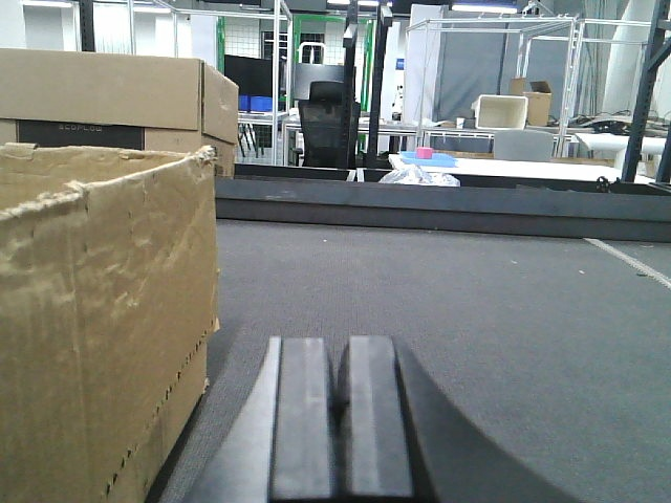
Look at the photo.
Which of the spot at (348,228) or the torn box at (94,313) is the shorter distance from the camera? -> torn box at (94,313)
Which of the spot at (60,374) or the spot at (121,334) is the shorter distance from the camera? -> spot at (60,374)
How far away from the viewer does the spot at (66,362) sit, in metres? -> 0.201
